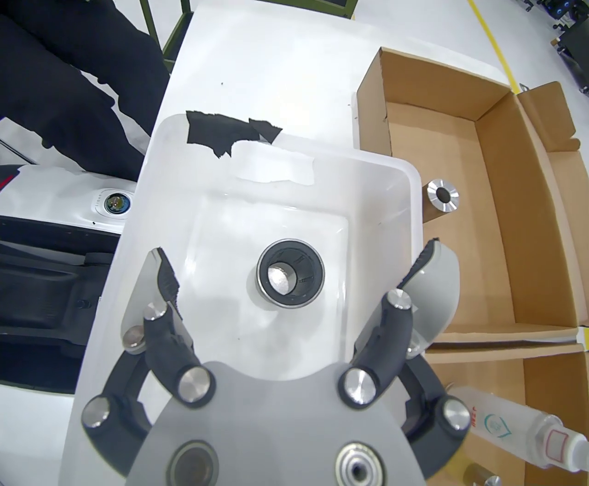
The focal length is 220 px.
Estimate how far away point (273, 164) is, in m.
0.185
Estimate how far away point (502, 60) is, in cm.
148.6
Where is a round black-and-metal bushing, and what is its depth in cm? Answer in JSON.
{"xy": [307, 270], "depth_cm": 18.0}
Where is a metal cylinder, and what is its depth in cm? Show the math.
Location: (440, 196)
Opposite edges: (430, 181), (443, 214)
Size in the image = sqrt((443 - 430)^2 + (214 - 181)^2) = 35 px
True size: about 3.7 cm
Distance = focal length * true size / size in the image = 220 * 3.7 / 35 = 23.3 cm
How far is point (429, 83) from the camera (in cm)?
27.8
